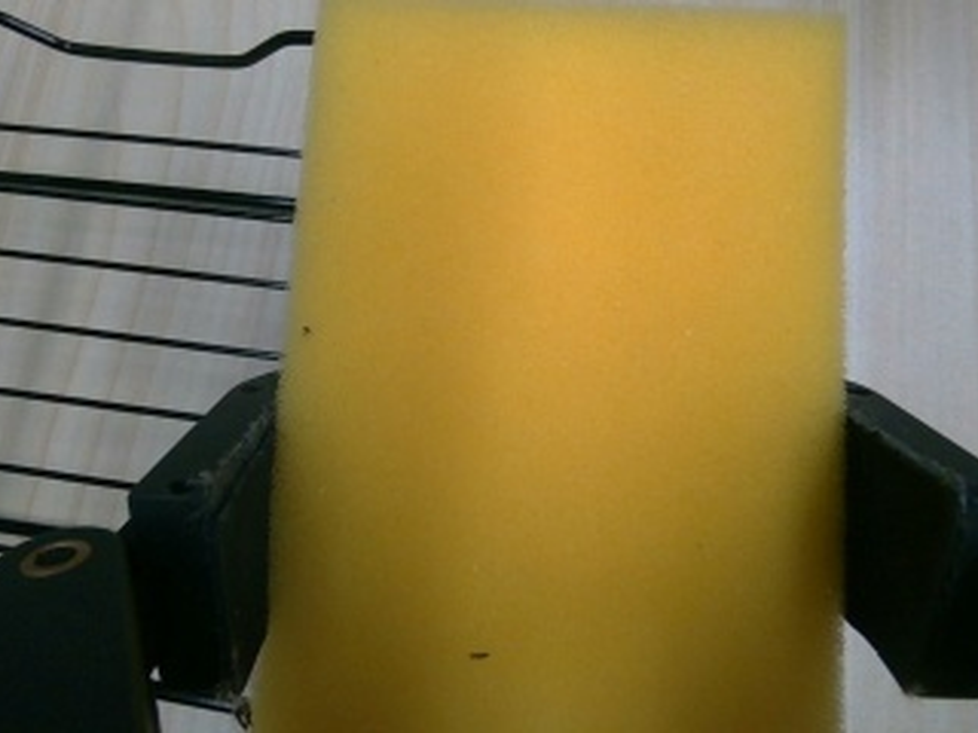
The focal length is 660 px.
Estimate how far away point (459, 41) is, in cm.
7.7
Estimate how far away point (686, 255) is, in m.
0.077
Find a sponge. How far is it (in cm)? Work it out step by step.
Location: (557, 368)
Endpoints: (288, 366), (841, 366)
Size in the image = 841 − 288 = 553 px
True size ≈ 6.7 cm
Distance from the camera = focal length × true size ÷ size in the image = 660 × 6.7 ÷ 553 = 8.0 cm
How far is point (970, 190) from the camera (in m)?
0.196
